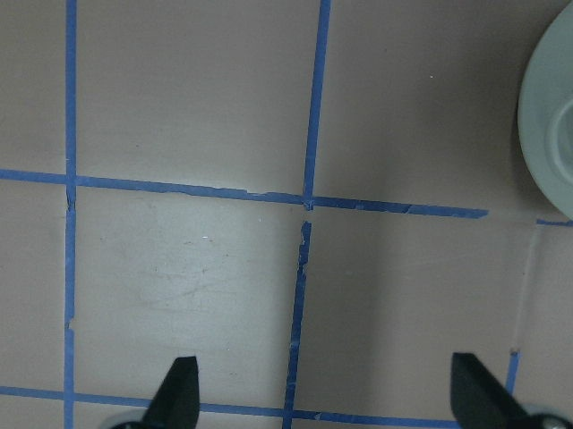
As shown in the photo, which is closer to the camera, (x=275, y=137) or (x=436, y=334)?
(x=275, y=137)

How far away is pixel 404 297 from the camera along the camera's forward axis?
43.4cm

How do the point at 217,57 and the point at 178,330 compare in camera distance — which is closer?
the point at 217,57

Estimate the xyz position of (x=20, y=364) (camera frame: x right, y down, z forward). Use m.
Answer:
(-0.287, 0.159, 0.442)

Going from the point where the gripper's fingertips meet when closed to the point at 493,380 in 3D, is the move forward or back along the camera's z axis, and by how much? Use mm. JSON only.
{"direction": "back", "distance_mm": 37}

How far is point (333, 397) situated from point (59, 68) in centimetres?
43.5

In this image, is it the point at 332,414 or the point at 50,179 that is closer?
the point at 50,179

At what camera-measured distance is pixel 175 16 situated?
389 millimetres

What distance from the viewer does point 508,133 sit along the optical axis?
40.8cm

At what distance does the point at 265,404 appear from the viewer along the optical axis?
452 millimetres

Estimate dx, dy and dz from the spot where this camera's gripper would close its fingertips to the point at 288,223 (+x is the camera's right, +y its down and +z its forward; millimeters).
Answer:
(-13, -50, 260)

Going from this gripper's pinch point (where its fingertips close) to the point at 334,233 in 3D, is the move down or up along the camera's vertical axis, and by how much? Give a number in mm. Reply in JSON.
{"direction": "up", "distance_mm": 39}

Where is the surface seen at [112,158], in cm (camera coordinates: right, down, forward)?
(-17.4, -5.7, 40.9)

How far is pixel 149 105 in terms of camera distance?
15.80 inches

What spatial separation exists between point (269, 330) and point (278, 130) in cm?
20.7

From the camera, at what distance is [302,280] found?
43.0cm

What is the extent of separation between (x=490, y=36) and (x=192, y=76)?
285 mm

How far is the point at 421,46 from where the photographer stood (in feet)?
1.294

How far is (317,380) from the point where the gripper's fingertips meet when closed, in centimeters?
31.2

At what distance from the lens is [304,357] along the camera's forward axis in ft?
1.456

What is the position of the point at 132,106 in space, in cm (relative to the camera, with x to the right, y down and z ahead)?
(-15.2, -10.6, 40.1)

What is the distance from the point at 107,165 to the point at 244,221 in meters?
0.145

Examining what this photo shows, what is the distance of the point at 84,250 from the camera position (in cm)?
42.3

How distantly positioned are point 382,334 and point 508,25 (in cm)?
32.9

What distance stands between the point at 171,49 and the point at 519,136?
33.9 cm
